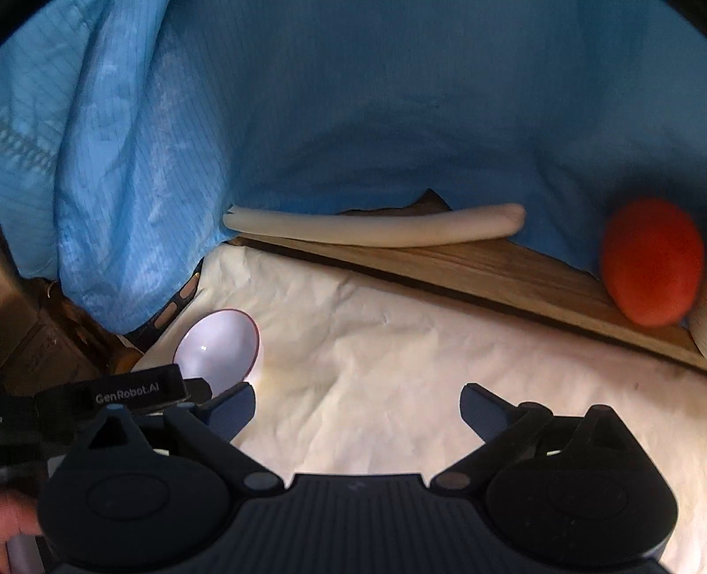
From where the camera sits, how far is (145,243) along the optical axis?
23.1 centimetres

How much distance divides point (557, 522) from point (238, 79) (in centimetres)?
25.0

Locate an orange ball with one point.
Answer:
[652,267]

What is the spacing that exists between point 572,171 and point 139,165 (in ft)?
0.935

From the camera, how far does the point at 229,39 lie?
0.455 feet

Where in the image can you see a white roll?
[376, 228]

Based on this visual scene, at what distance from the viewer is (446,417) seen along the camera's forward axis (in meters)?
0.205

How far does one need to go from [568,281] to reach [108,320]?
1.212ft

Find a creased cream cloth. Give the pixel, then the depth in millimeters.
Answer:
[398, 353], 239 millimeters

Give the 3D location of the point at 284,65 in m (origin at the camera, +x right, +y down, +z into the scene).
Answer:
(-0.046, -0.154, 0.163)

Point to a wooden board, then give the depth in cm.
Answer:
(508, 274), 18.4 cm

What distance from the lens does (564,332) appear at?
0.664ft

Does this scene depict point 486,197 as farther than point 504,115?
Yes

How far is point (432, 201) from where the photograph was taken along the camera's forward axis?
22.6cm

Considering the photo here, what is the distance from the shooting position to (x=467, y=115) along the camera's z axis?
172 millimetres

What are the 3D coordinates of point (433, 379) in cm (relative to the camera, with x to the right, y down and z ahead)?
(5.3, 5.0, 22.1)

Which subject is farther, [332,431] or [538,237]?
[332,431]

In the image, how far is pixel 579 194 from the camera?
165 mm

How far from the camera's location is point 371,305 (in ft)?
0.871

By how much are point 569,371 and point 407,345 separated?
12.3 cm
